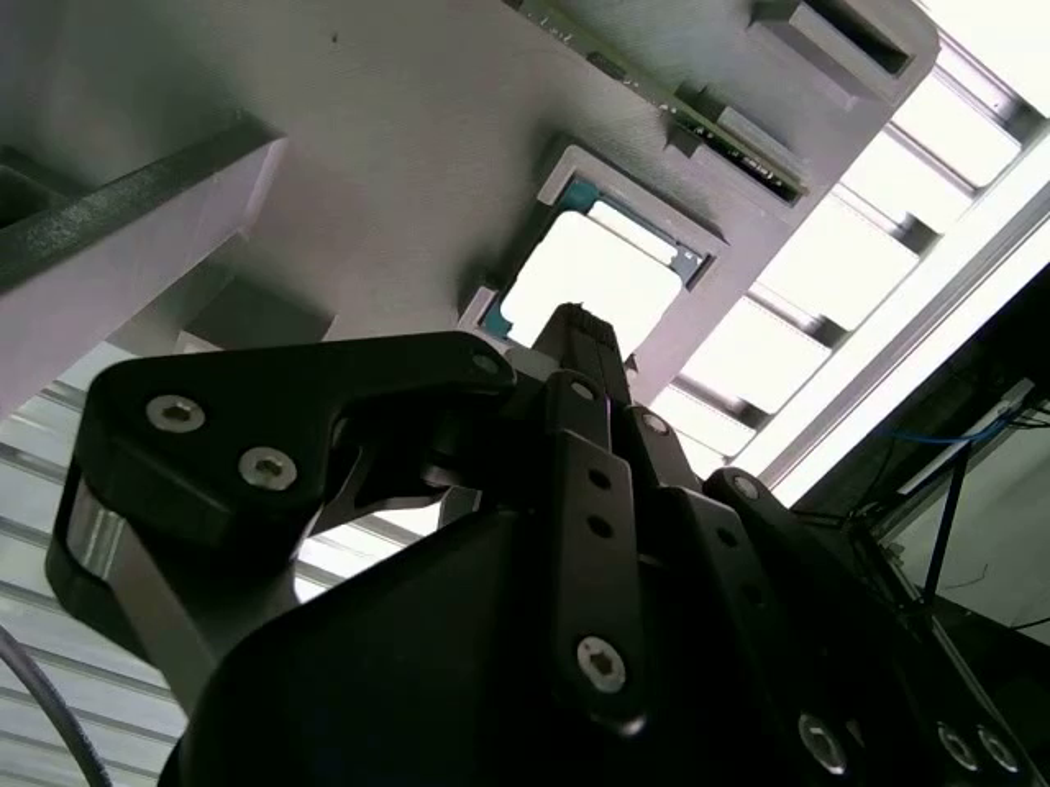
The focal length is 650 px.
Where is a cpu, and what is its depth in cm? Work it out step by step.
Pixel: (599, 271)
Opposite edges: (526, 262), (645, 337)
Size in the image = √((645 - 526)² + (337 - 262)²) = 141 px
Actual size ≈ 4.3 cm
Distance from the camera = focal length × actual size / size in the image = 650 × 4.3 / 141 = 19.8 cm
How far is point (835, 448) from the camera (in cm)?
24.5
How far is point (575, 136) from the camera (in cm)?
18.1
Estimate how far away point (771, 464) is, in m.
0.249
